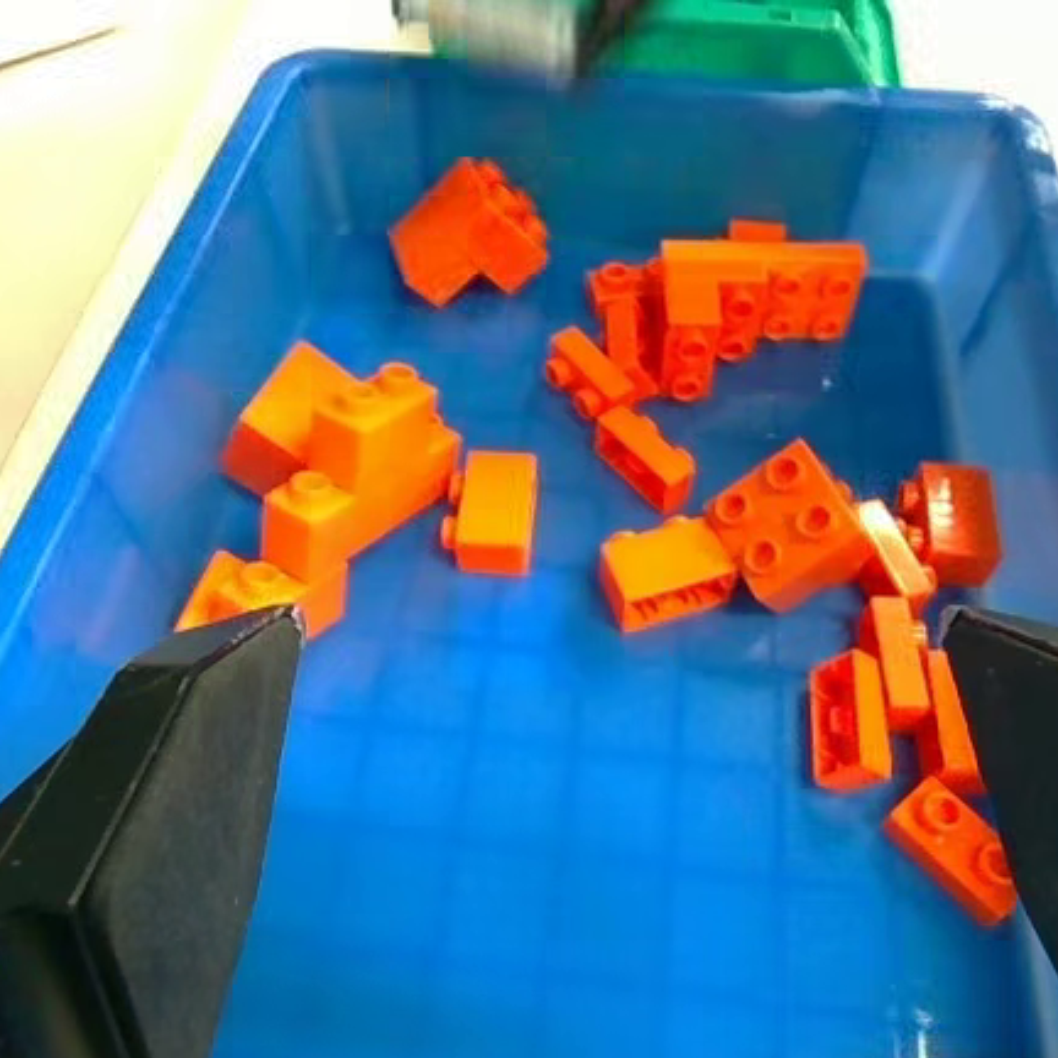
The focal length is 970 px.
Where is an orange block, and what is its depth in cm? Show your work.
Position in the image: (669, 574)
Opposite edges: (603, 589), (723, 554)
Apparent size = √((723 - 603)² + (589 - 554)²) = 125 px
True size ≈ 3.0 cm
Distance from the camera = focal length × true size / apparent size = 970 × 3.0 / 125 = 23.3 cm
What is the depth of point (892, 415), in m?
0.28
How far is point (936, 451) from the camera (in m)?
0.27
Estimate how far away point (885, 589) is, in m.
0.23
